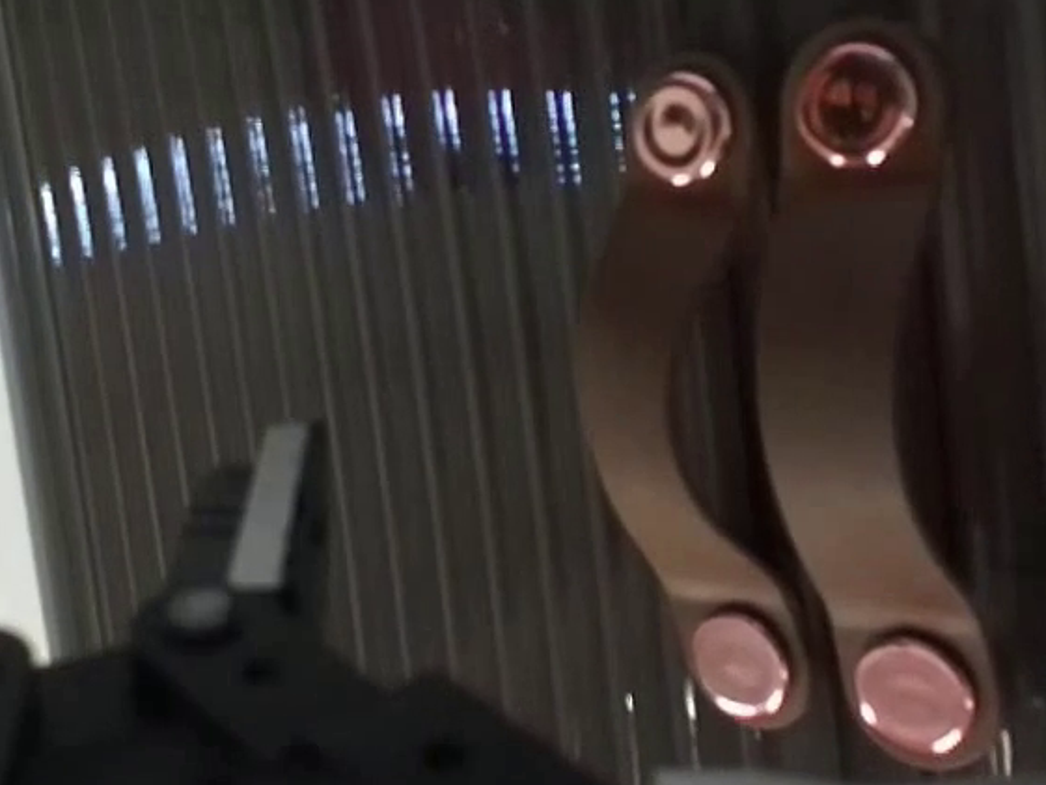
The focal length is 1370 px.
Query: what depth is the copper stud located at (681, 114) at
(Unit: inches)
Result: 7.3
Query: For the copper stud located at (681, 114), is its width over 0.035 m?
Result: no
